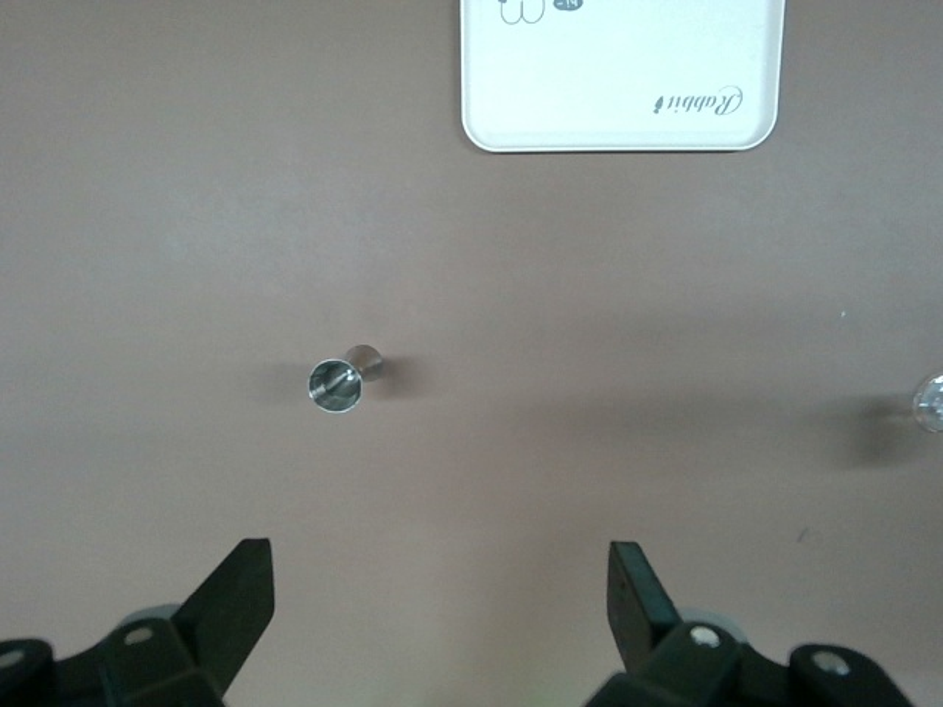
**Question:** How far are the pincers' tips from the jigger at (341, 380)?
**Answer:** 0.367 meters

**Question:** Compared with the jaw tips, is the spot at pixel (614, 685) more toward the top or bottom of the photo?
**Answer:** bottom

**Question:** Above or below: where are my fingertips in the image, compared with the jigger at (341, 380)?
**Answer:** below

